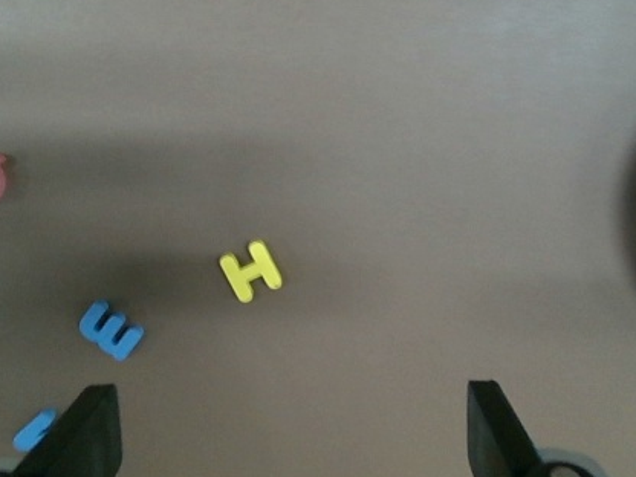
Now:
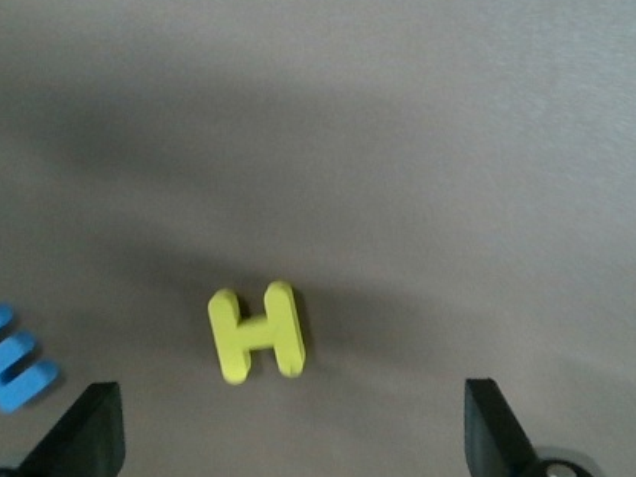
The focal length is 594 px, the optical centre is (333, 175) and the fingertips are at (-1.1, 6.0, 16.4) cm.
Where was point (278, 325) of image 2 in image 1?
[262, 263]
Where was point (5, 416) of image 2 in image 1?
[121, 363]
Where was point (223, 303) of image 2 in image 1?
[228, 259]
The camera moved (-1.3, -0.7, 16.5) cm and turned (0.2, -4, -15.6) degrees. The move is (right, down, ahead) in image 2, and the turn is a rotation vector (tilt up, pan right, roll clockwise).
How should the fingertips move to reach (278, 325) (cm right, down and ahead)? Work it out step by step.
In image 1: (262, 263)
Lens distortion: small
Without the rotation = (262, 263) rotated by (-0.2, 4, 15.6) degrees = (282, 248)
Disparity in y = 248 - 325 = -77 px
Pixels from centre = 248 - 175 = 73 px
Depth = (focal length * move down - pixels from centre * move ahead) / disparity = (594 * (-0.7) - 73 * 16.5) / (-77) = (-415.8 - 1204.5) / (-77) = -1620.3 / (-77) = 21.0 cm
Right of the camera = (x - centre x) * depth / focal length = (278 - 333) * 21.0 / 594 = -1.9 cm
Down from the camera = (y - centre y) * depth / focal length = (325 - 175) * 21.0 / 594 = 5.3 cm
From the fingertips = (right, down, depth) - fingertips = (-1.9, 5.3, 21.0) - (-1.1, 6.0, 16.4) = (-0.8, -0.7, 4.6) cm
Between the fingers? no
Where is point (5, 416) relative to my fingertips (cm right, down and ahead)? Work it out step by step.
In image 1: (121, 363)
Lens distortion: small
Without the rotation = (121, 363) rotated by (-0.2, 4, 15.6) degrees = (124, 304)
Disparity in x = 124 - 5 = 119 px
Pixels from centre = 124 - 333 = -209 px
Depth = (focal length * move right - pixels from centre * move ahead) / disparity = (594 * (-1.3) - (-209) * 16.5) / 119 = (-772.2 - (-3448.5)) / 119 = 2676.3 / 119 = 22.5 cm
Right of the camera ~ -12.6 cm
Down from the camera ~ 9.3 cm
From the fingertips = (right, down, depth) - fingertips = (-12.6, 9.3, 22.5) - (-1.1, 6.0, 16.4) = (-11.5, 3.3, 6.1) cm
Between the fingers? no
